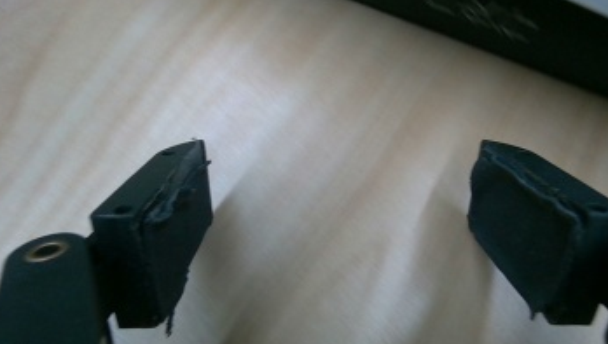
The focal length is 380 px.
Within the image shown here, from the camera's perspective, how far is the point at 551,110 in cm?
11.6

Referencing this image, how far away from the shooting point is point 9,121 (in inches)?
4.68

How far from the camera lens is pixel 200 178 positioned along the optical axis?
0.279 feet

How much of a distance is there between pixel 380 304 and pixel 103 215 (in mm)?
66

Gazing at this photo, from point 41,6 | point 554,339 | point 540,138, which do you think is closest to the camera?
point 554,339

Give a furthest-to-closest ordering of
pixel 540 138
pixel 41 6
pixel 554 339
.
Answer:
pixel 41 6 > pixel 540 138 > pixel 554 339

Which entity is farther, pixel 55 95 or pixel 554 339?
pixel 55 95

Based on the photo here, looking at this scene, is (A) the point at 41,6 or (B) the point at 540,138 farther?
(A) the point at 41,6

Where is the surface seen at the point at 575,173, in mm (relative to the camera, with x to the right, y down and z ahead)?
(79, 1, 107)

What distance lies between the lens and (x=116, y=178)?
0.110m

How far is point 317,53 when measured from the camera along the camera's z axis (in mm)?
128

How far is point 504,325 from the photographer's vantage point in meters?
0.091

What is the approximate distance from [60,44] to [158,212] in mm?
101

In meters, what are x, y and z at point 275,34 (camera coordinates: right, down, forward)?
(-0.010, -0.048, 0.133)

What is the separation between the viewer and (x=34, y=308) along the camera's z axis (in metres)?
0.053

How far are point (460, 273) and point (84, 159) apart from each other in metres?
0.110

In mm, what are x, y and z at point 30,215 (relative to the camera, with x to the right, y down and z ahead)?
(-75, 12, 106)

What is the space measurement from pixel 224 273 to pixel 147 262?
3.6 centimetres

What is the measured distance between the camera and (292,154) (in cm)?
11.2

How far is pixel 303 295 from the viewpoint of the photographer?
9.5cm

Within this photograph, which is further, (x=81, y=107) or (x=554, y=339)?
(x=81, y=107)

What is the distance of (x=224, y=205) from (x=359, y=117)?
0.158 feet

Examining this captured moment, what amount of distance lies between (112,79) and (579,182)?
0.429 feet
